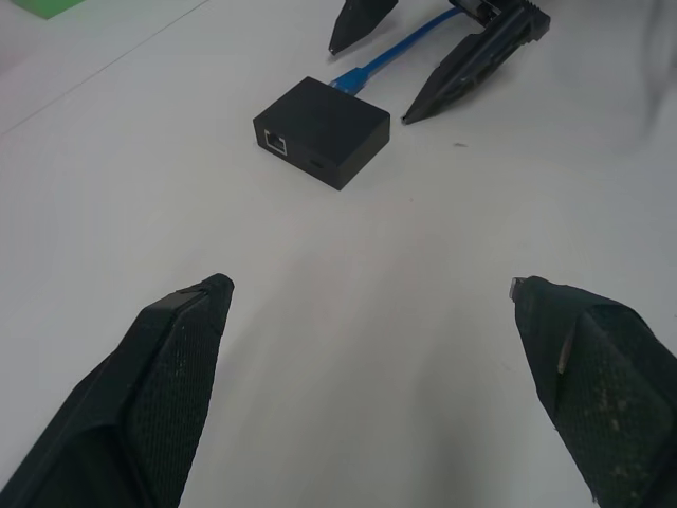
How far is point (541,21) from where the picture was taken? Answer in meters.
0.210m

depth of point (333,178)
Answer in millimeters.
198mm

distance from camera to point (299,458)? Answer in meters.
0.131m

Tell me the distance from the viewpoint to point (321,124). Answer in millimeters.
203mm

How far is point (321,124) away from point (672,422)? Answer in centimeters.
17.9cm

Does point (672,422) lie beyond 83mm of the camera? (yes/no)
no

